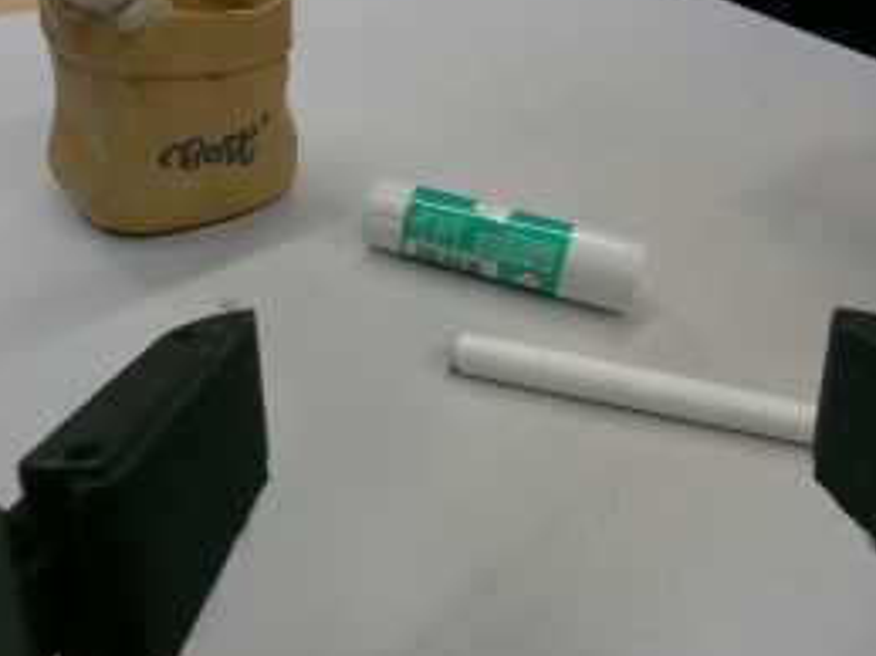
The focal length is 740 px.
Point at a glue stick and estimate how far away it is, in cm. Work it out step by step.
Position in the image: (529, 251)
Edge pixels: (366, 210), (638, 278)
Size in the image = √((638 - 366)² + (278 - 210)²) = 280 px
Actual size ≈ 9.6 cm
Depth = focal length · actual size / size in the image = 740 · 9.6 / 280 = 25.4 cm
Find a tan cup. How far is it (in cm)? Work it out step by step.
Position in the image: (170, 150)
Edge pixels: (56, 94), (286, 83)
Size in the image = √((286 - 56)² + (94 - 83)²) = 230 px
Actual size ≈ 7.2 cm
Depth = focal length · actual size / size in the image = 740 · 7.2 / 230 = 23.2 cm
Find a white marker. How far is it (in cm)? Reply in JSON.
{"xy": [556, 373], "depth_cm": 22.5}
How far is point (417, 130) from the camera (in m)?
0.34
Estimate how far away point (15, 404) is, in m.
0.19
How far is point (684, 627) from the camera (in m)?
0.17
